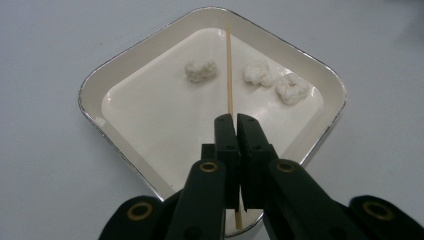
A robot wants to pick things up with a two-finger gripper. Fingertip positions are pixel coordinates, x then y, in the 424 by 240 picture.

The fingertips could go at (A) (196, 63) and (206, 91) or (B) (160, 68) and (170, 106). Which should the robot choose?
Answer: A

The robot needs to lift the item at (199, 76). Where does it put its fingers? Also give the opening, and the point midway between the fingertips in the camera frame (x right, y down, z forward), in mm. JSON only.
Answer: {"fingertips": [[158, 85], [240, 67]], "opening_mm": 68, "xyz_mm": [-8, -35, 174]}

